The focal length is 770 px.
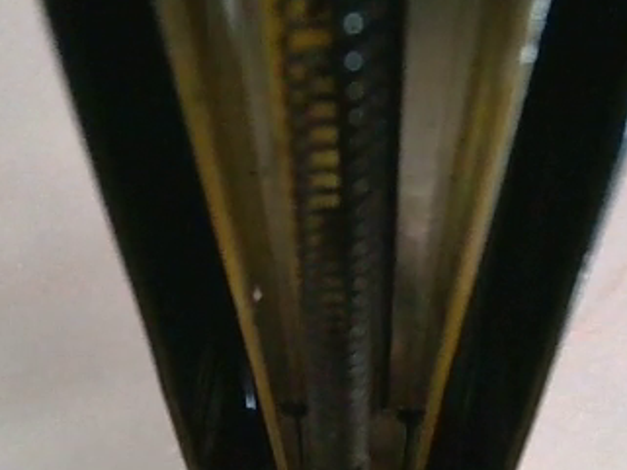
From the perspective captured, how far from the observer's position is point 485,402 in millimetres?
62

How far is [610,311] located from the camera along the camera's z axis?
201 millimetres

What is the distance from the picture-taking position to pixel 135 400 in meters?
0.163

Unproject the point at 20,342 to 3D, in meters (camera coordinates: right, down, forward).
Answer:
(-0.060, 0.022, 0.158)

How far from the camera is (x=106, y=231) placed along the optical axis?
165mm

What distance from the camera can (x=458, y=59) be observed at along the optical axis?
0.046 metres

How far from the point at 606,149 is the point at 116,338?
13.4 cm

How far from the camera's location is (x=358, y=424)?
0.059 m

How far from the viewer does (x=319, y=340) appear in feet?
0.180

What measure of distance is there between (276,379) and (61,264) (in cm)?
11.1

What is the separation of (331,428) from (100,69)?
0.031 metres

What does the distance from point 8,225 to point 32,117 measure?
0.023 metres

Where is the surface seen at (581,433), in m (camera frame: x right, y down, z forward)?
(0.070, 0.052, 0.194)

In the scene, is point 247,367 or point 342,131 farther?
point 247,367

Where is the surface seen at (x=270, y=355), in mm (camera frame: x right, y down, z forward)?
(-3, 10, 62)

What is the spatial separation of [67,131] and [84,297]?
3.5cm

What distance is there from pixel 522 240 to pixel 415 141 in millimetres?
11

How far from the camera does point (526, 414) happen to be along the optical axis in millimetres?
60

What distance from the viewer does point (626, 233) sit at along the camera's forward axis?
0.673 ft
